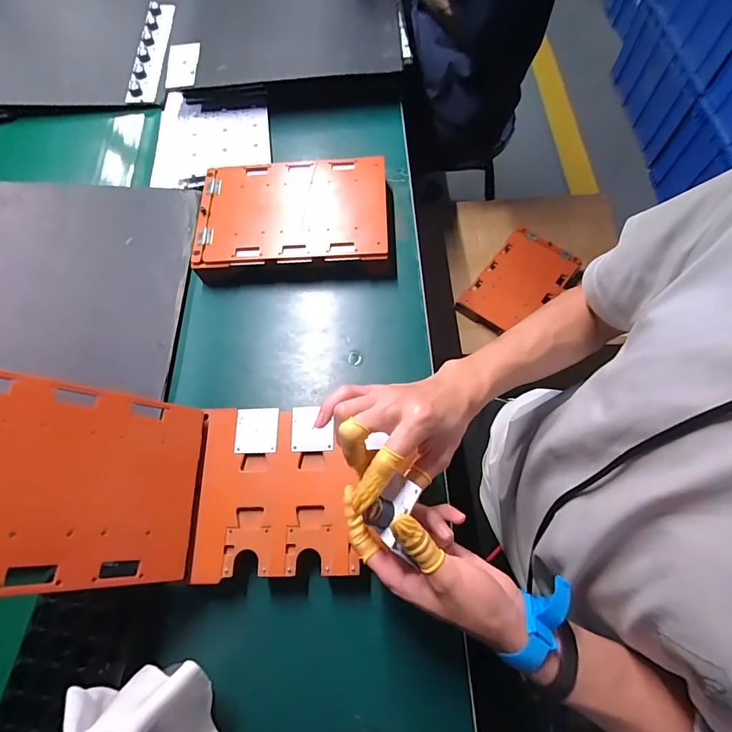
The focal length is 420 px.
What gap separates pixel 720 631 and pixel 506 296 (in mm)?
710

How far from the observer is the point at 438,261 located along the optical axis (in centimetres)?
100.3

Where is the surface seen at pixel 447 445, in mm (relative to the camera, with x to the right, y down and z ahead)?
(66, 64, 338)

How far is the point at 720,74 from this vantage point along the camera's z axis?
981mm

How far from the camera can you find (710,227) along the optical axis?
0.280m

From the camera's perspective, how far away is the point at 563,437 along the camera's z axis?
0.379 m

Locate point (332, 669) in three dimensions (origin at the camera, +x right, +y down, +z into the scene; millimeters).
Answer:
(-33, 303, 416)

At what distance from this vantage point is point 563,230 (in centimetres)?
95.6

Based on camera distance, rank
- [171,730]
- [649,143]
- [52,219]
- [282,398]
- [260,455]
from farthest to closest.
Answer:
[649,143] → [52,219] → [282,398] → [260,455] → [171,730]

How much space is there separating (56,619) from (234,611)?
15.4 cm

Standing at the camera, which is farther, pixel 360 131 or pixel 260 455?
pixel 360 131

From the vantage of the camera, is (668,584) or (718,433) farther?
(668,584)

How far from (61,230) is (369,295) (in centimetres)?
42.6

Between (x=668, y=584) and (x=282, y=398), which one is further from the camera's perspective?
(x=282, y=398)

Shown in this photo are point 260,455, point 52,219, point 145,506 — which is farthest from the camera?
point 52,219

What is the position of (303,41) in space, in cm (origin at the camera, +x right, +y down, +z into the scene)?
(-12.0, -62.4, 80.2)

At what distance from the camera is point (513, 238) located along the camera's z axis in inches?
35.40

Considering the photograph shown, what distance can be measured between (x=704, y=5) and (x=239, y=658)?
1.585m

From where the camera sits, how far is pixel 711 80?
100.5cm

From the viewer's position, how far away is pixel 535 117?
95.2 cm

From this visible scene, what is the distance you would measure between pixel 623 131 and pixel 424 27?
949 millimetres

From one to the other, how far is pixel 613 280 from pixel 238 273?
42.4cm

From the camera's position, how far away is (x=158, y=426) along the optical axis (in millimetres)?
403
